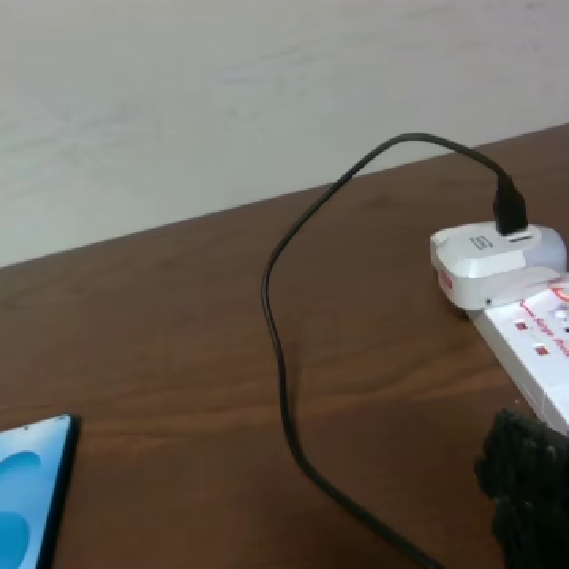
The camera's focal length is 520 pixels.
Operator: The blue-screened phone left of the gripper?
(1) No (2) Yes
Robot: 2
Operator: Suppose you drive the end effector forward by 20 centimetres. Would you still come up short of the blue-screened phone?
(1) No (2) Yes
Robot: 1
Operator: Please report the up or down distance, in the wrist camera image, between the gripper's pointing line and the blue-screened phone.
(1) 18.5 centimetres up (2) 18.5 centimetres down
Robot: 2
